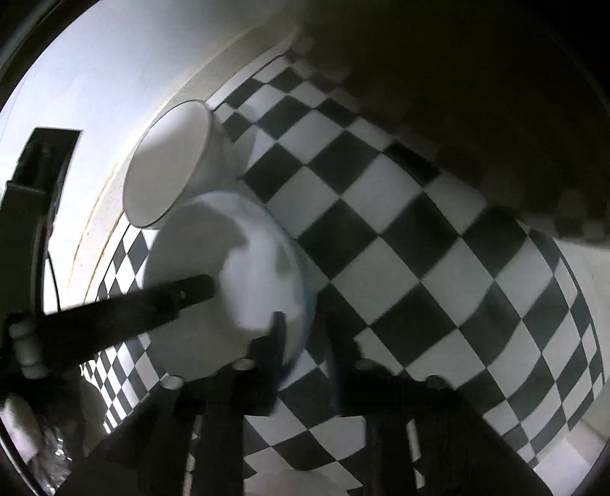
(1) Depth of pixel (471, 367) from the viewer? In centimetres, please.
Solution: approx. 11.2 centimetres
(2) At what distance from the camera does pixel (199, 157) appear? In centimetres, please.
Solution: approx. 12.1 centimetres
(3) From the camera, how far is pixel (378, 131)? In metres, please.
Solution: approx. 0.147 metres
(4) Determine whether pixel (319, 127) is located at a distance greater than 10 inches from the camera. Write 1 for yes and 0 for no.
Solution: 0
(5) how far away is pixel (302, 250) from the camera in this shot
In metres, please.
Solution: approx. 0.159 metres
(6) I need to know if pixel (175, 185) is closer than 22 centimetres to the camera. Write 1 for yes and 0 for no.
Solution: 1
